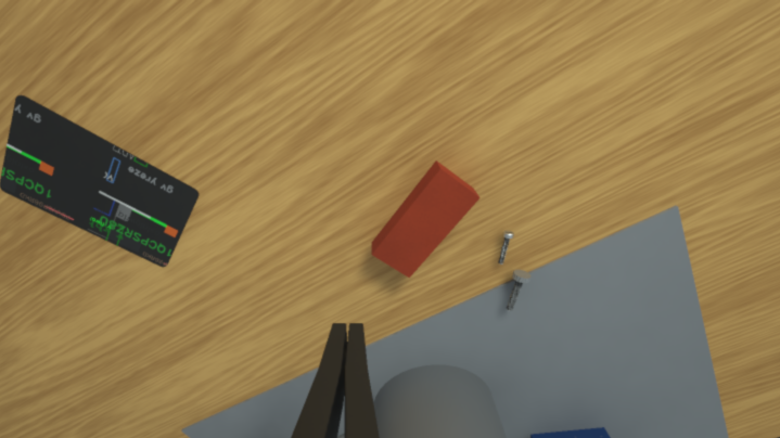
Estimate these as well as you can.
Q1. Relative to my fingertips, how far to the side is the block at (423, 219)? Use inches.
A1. 1.3 in to the right

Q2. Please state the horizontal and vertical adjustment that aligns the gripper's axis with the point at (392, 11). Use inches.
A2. 0.6 in to the right, then 4.4 in up

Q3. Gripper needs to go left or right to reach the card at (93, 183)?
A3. Left

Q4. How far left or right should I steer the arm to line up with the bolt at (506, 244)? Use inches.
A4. 3.1 in to the right

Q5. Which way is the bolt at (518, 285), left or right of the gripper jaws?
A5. Right

